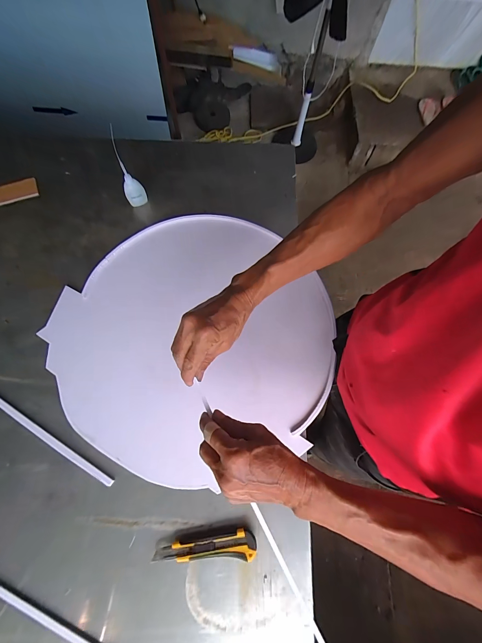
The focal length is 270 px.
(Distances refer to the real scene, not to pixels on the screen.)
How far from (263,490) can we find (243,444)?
0.052 m

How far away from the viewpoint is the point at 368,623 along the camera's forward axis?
116.9cm

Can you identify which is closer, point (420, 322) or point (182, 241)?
point (420, 322)

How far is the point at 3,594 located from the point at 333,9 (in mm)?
1833

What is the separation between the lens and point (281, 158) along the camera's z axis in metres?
0.700

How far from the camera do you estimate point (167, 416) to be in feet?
1.937

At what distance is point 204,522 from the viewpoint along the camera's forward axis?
1.551 ft

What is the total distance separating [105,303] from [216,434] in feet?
1.419

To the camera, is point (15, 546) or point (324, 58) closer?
point (15, 546)

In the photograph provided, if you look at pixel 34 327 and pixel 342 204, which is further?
pixel 34 327

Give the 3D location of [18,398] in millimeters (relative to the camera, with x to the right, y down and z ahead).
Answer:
(-430, 148, 530)

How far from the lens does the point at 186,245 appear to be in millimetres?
643

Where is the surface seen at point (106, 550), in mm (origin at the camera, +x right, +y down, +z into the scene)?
(-222, 378, 452)

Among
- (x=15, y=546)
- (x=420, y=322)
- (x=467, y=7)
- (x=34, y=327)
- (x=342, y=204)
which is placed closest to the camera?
(x=420, y=322)

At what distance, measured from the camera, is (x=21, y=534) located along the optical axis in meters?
0.457

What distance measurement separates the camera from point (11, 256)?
62.2 centimetres

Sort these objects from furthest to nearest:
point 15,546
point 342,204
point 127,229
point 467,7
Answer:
point 467,7 → point 127,229 → point 15,546 → point 342,204

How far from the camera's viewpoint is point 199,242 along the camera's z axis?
2.118 feet

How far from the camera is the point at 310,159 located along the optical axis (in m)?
1.628

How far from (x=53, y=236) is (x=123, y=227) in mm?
157

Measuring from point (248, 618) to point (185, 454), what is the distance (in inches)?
10.30

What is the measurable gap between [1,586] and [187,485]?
1.035 feet

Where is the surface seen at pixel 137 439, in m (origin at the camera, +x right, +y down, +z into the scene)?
(-0.202, 0.230, 0.535)
